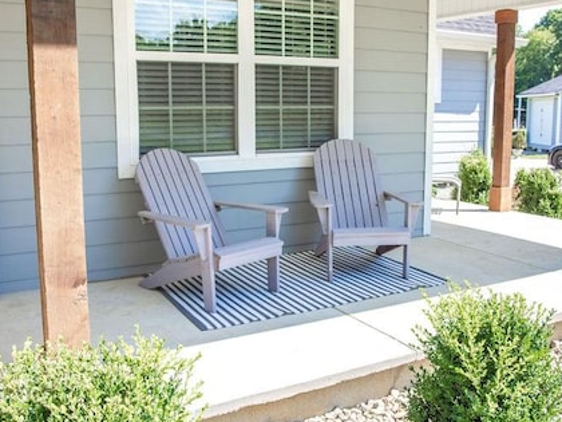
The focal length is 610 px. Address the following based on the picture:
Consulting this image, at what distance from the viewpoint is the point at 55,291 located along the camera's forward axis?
2.20 meters

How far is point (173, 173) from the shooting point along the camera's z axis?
423 centimetres

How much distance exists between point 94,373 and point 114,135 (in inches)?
112

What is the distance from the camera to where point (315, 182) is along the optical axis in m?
5.05

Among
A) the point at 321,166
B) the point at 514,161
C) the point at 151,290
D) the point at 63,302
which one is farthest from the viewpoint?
the point at 514,161

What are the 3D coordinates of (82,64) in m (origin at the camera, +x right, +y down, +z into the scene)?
(-1.32, -0.97, 4.04)

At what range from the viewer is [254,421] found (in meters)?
2.62

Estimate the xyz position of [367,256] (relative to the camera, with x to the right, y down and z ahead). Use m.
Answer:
(0.71, 0.37, 4.96)

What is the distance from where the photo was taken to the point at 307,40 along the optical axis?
4.91 meters

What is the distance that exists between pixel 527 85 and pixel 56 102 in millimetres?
41626

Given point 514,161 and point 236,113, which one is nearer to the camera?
point 236,113

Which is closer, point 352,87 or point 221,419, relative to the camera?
point 221,419

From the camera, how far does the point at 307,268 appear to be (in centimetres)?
461

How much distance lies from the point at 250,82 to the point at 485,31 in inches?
271

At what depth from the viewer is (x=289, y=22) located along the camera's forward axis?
4811mm

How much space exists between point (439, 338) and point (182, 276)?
214 centimetres

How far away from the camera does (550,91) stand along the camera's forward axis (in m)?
24.5

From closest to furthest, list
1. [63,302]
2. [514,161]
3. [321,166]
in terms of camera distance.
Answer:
[63,302]
[321,166]
[514,161]

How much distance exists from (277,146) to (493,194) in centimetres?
357

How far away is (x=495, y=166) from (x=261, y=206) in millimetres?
4287

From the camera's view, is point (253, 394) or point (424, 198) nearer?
point (253, 394)

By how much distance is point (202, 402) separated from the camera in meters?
2.51

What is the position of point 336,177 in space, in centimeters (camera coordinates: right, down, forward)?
(44, -27, 483)
